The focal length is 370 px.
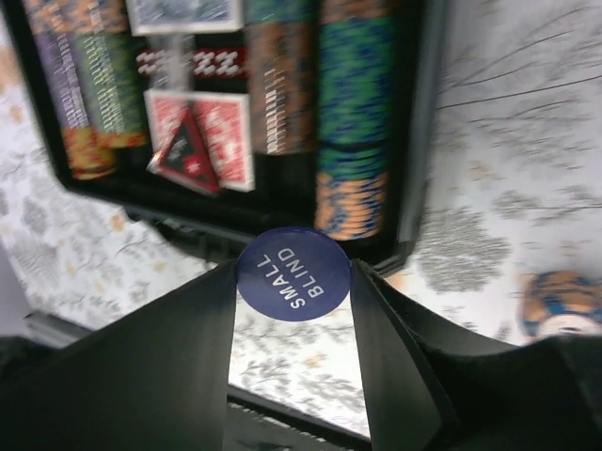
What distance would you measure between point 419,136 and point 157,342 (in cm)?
14.1

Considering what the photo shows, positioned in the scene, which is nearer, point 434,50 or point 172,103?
point 434,50

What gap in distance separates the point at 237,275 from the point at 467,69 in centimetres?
15.7

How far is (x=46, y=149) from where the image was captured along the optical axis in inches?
12.63

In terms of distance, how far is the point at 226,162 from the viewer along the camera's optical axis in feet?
0.85

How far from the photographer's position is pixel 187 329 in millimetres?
84

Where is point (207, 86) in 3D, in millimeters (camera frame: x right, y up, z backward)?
(-61, 93, -243)

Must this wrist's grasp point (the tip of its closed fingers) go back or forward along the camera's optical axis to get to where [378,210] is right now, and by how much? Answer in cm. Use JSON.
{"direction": "forward", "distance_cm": 5.4}

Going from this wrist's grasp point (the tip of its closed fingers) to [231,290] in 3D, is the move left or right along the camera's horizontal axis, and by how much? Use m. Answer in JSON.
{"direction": "left", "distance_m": 0.021}

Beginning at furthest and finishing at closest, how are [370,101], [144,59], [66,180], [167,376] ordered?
[66,180] > [144,59] > [370,101] > [167,376]

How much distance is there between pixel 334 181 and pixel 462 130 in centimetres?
7.7

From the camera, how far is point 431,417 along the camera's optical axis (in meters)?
0.06

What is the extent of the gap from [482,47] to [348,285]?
0.14 m

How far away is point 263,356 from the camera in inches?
14.61

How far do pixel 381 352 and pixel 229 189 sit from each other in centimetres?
19.6

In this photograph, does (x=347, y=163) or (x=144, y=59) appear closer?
(x=347, y=163)

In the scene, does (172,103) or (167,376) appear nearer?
(167,376)

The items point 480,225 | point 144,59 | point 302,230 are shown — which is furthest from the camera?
point 144,59

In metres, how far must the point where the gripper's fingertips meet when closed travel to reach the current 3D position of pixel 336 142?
0.08

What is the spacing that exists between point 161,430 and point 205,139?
0.22 m

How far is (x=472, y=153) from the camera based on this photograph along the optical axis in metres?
0.20

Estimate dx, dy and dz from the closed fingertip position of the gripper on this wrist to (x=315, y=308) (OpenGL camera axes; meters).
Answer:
(0.009, -0.018, -0.009)

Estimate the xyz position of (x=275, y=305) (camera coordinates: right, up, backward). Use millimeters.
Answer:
(-10, -34, -158)

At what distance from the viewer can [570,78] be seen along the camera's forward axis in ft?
0.56

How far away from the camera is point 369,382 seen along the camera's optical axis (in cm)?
10.7

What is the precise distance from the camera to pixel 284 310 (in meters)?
0.16

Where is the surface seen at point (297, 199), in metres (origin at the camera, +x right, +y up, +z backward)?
(-0.001, 0.018, -0.248)
